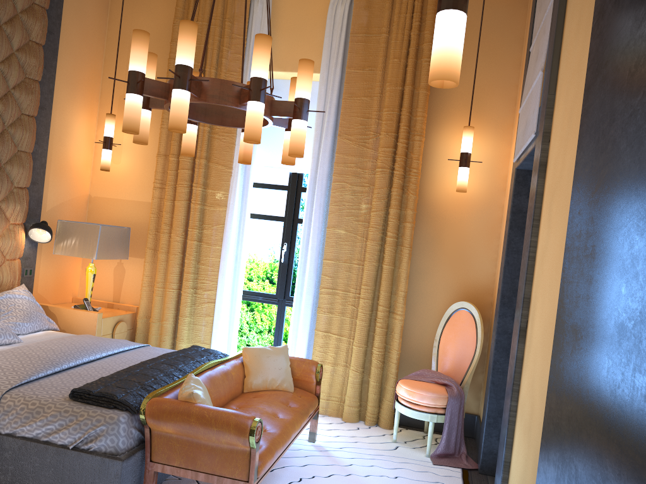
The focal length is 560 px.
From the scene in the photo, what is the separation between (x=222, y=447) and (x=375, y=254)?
235 cm

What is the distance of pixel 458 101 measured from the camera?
4773 millimetres

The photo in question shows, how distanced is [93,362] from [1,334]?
0.70 metres

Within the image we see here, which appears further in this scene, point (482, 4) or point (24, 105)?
point (482, 4)

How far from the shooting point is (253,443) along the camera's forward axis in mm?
2685

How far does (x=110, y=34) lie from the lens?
5.47 metres

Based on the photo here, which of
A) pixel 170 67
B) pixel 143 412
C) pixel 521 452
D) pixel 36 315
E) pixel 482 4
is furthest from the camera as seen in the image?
pixel 170 67

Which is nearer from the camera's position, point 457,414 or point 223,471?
point 223,471

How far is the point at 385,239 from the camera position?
15.6ft

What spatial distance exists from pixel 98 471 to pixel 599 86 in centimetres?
269

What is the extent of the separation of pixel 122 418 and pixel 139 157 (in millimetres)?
3244

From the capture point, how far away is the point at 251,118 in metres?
2.76

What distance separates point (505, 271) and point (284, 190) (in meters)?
2.30

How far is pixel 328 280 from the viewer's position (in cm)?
485

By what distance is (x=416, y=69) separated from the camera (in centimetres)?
469

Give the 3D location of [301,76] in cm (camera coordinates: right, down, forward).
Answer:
(-12, -97, 306)

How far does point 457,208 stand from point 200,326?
99.0 inches

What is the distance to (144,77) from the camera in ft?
9.64

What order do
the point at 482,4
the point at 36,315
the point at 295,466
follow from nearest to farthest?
the point at 295,466 < the point at 36,315 < the point at 482,4

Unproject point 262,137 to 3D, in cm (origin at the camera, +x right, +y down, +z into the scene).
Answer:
(-58, -112, 537)

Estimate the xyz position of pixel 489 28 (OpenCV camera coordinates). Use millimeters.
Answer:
(1403, -1902, 4722)

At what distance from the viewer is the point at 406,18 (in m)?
4.67
